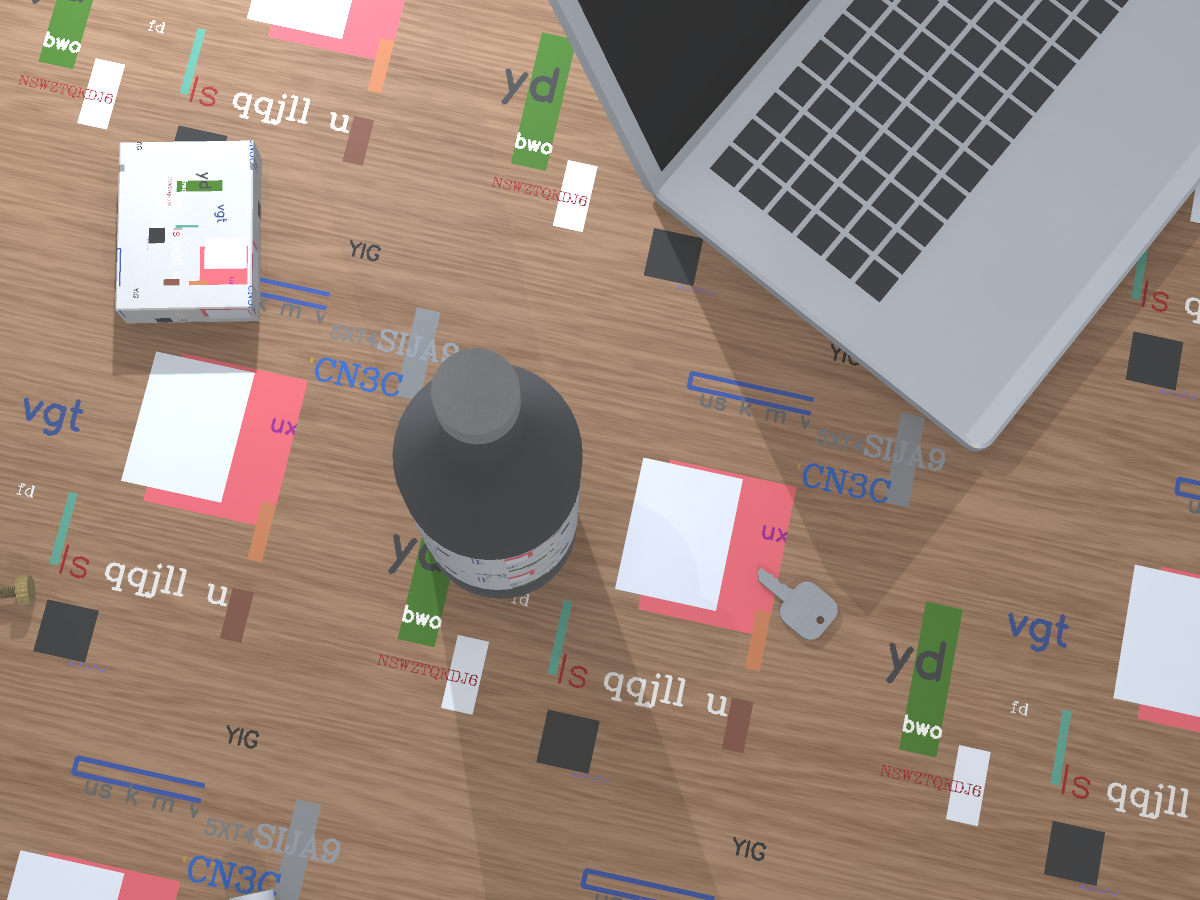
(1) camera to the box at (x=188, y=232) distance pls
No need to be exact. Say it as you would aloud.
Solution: Thirty-six inches
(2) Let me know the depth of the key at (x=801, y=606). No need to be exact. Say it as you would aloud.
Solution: Thirty-five inches
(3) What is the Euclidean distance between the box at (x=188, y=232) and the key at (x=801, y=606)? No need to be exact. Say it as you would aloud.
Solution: Fourteen inches
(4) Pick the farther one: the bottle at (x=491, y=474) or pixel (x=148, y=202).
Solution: Pixel (x=148, y=202)
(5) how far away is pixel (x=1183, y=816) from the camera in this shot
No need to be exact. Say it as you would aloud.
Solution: Thirty-five inches
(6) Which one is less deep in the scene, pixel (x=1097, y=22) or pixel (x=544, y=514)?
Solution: Pixel (x=544, y=514)
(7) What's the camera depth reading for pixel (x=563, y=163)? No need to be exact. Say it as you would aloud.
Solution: Thirty-seven inches
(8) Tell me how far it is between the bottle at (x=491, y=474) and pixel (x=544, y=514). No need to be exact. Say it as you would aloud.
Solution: Two inches
